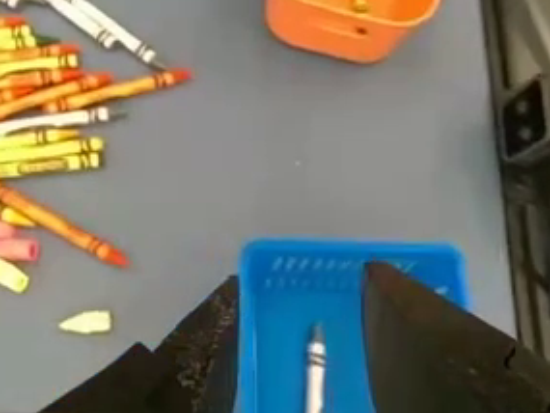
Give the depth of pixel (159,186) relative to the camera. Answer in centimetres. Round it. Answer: 36 cm.
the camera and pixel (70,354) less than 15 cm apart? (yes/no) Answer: No.
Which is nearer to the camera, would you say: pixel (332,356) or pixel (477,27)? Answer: Pixel (332,356).
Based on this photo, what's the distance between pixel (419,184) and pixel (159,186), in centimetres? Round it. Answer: 16 cm.
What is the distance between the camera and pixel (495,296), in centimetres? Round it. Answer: 39 cm.
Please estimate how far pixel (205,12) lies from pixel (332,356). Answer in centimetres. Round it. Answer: 23 cm.
